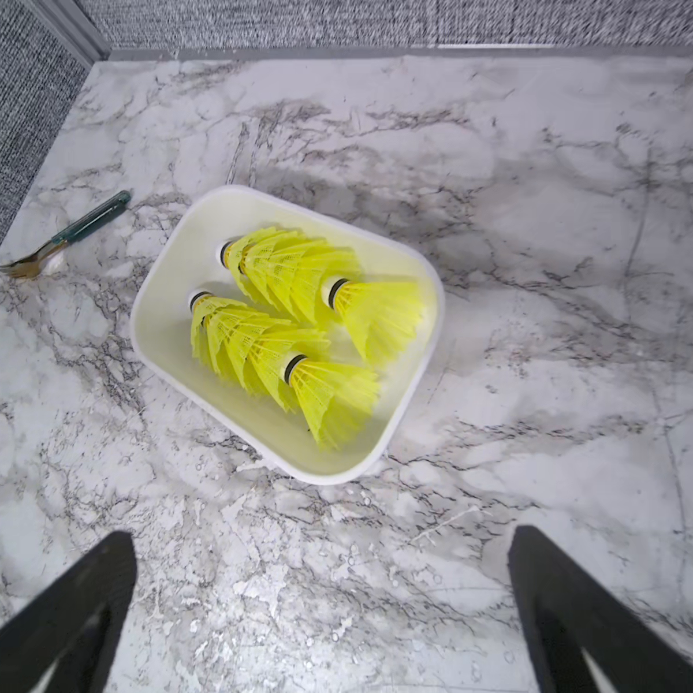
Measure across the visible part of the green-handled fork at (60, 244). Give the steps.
Physical span ≈ 18.2 cm
Opposite edges: (9, 276), (126, 205)
Apparent span = √((126 - 9)² + (276 - 205)²) = 137 px
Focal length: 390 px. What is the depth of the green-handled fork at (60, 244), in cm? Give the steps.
Depth = focal length × physical span / apparent span = 390 × 18.2 / 137 = 51.8 cm
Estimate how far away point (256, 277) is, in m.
0.330
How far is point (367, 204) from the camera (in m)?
0.367
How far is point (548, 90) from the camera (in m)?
0.337
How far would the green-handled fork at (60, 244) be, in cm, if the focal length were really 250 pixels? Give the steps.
Depth = focal length × physical span / apparent span = 250 × 18.2 / 137 = 33.2 cm
